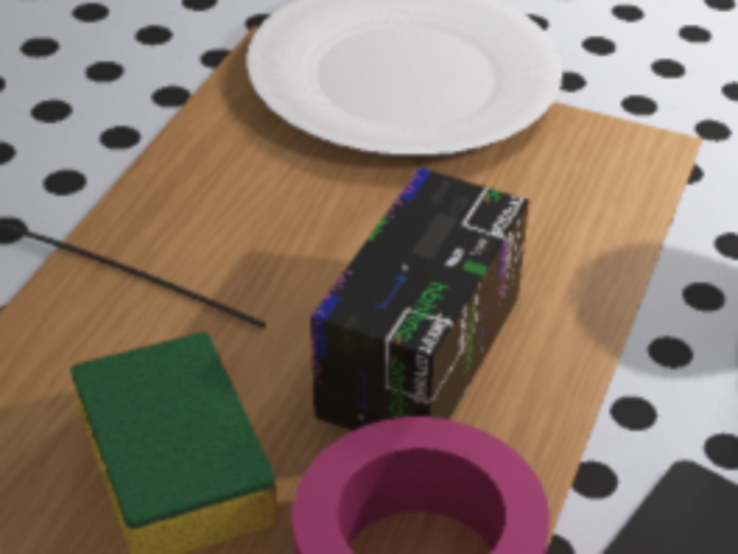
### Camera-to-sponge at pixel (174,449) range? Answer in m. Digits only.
0.638

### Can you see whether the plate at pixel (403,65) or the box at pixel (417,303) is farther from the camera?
plate

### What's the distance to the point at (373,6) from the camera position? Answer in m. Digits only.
0.987

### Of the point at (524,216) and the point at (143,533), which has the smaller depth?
point at (143,533)

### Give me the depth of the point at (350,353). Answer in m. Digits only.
0.655

